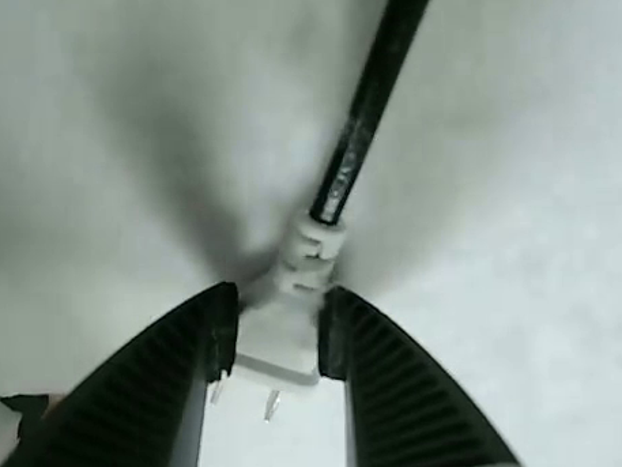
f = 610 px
Operator: Would pixel (x=403, y=40) be farther from the viewpoint than pixel (x=459, y=283)? Write 1 for yes and 0 for no.
Robot: 0
Operator: How far into the scene is pixel (x=2, y=172), counting from the camera? Answer in a sentence.
Robot: Relative to the camera, pixel (x=2, y=172) sits at a depth of 113 millimetres.
Operator: I need to know: is pixel (x=80, y=115) over 180 millimetres from the camera? Write 1 for yes and 0 for no.
Robot: 0
Operator: How much distance separates the camera from pixel (x=323, y=275)? Answer in a sentence.
Robot: From where the picture was taken, pixel (x=323, y=275) is about 111 millimetres away.
Operator: how far is it pixel (x=459, y=283) to pixel (x=392, y=181)
Answer in a sentence.
Robot: Pixel (x=392, y=181) lies at a distance from pixel (x=459, y=283) of about 24 millimetres.
Operator: What's the z-distance of pixel (x=392, y=181) from the camera? Answer in a sentence.
Robot: The distance between the camera and pixel (x=392, y=181) comes out to 100 millimetres.
Operator: How much distance separates the camera from pixel (x=443, y=226)? Answer in a sentence.
Robot: Along the camera's viewing axis, pixel (x=443, y=226) is 103 millimetres out.
